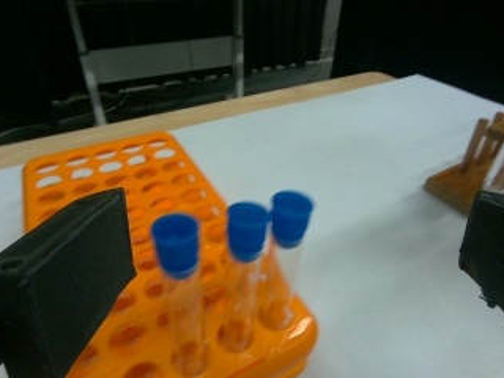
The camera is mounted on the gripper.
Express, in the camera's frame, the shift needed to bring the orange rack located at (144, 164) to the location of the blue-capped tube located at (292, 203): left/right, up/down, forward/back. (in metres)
0.110 right, 0.026 down and 0.150 back

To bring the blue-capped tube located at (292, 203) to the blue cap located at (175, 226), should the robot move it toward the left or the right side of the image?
left

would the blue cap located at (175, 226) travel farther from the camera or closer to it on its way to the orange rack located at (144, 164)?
farther

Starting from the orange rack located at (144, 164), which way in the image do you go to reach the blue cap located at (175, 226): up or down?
down

